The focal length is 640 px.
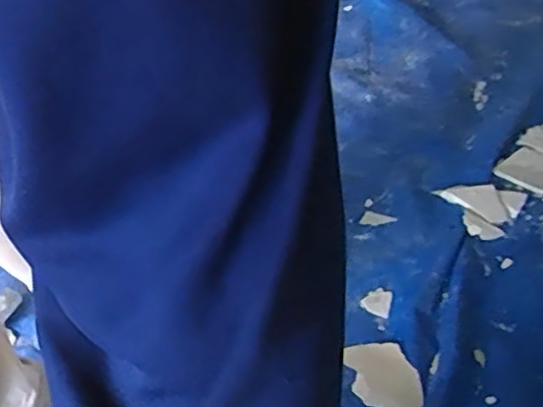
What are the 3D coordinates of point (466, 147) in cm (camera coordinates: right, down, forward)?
(42.3, -12.0, 145.0)

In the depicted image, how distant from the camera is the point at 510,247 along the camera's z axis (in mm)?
1295

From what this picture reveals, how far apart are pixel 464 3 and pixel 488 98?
46.2cm

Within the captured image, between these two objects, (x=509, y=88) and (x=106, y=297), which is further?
(x=509, y=88)

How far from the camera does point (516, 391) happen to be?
112.0 centimetres

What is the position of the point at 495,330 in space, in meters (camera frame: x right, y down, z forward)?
(0.402, 0.231, 1.183)

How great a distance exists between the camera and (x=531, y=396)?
3.672ft

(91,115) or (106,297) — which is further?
(106,297)

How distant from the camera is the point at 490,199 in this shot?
53.04 inches

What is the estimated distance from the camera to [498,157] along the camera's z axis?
4.725 ft

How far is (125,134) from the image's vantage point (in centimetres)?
13.3

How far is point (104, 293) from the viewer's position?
0.171 m

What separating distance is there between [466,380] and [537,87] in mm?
798

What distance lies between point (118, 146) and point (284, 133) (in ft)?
0.115

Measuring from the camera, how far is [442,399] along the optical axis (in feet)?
3.618

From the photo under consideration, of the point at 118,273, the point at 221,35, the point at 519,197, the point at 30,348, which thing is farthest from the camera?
the point at 519,197

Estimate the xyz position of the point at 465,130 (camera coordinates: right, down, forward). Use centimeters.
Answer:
(43.2, -16.2, 148.9)

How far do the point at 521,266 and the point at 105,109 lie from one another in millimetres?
1262

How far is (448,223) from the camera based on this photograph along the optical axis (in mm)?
1328

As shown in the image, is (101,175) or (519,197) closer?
(101,175)

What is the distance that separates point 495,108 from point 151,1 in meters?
1.493

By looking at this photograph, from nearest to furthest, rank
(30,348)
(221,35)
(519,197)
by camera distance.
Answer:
(221,35), (30,348), (519,197)

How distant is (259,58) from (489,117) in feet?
4.796
